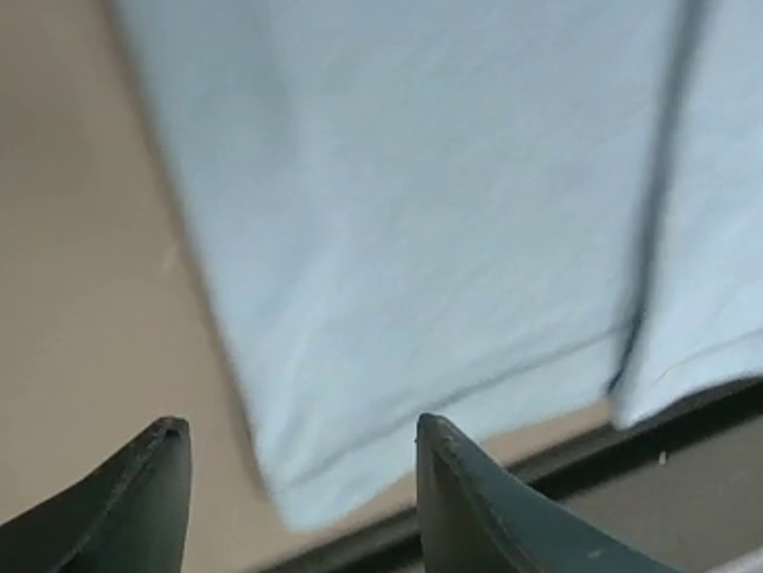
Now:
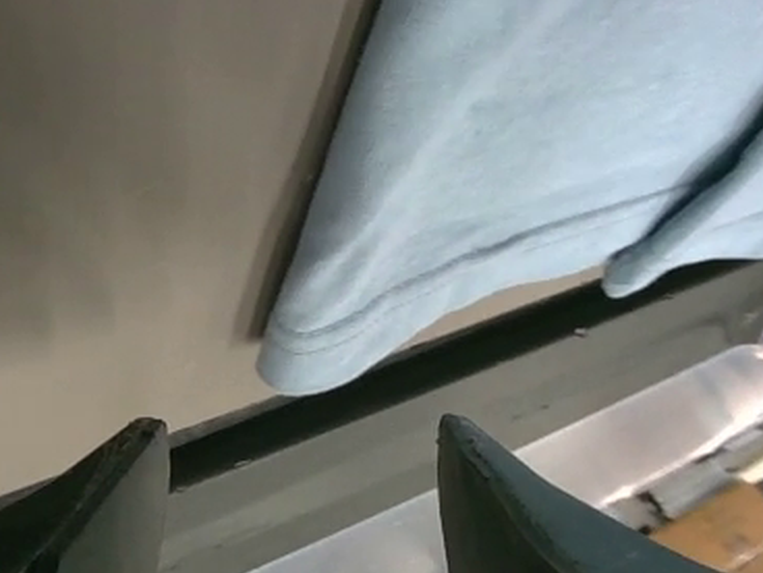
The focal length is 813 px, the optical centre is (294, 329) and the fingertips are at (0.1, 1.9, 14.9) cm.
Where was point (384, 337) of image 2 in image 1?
[361, 482]
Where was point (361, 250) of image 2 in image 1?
[295, 420]
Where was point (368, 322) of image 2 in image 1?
[337, 471]
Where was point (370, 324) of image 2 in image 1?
[340, 472]
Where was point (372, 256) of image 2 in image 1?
[307, 425]
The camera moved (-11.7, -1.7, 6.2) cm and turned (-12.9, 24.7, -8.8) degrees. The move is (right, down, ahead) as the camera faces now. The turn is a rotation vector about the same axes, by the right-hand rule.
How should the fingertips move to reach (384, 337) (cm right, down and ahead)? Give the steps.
In image 1: (361, 482)
Lens distortion: small
Corrected for the turn = (361, 482) rotated by (12.9, -24.7, 8.8) degrees = (-11, 279)
Disparity in x = -11 - 384 = -395 px
Pixels from centre = -11 - 294 = -305 px
Depth = (focal length * move right - pixels from centre * move ahead) / disparity = (813 * (-11.7) - (-305) * 6.2) / (-395) = (-9512.1 - (-1891)) / (-395) = -7621.1 / (-395) = 19.3 cm
Right of the camera = (x - centre x) * depth / focal length = (384 - 294) * 19.3 / 813 = 2.1 cm
Down from the camera = (y - centre y) * depth / focal length = (337 - 329) * 19.3 / 813 = 0.2 cm
From the fingertips = (right, down, depth) - fingertips = (2.1, 0.2, 19.3) - (0.1, 1.9, 14.9) = (2.0, -1.7, 4.4) cm
Between the fingers? no
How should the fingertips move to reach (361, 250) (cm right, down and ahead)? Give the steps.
In image 1: (295, 420)
Lens distortion: small
Corrected for the turn = (295, 420) rotated by (12.9, -24.7, 8.8) degrees = (-80, 203)
Disparity in x = -80 - 361 = -441 px
Pixels from centre = -80 - 294 = -374 px
Depth = (focal length * move right - pixels from centre * move ahead) / disparity = (813 * (-11.7) - (-374) * 6.2) / (-441) = (-9512.1 - (-2318.8)) / (-441) = -7193.3 / (-441) = 16.3 cm
Right of the camera = (x - centre x) * depth / focal length = (361 - 294) * 16.3 / 813 = 1.3 cm
Down from the camera = (y - centre y) * depth / focal length = (250 - 329) * 16.3 / 813 = -1.6 cm
From the fingertips = (right, down, depth) - fingertips = (1.3, -1.6, 16.3) - (0.1, 1.9, 14.9) = (1.2, -3.5, 1.4) cm
Between the fingers? no
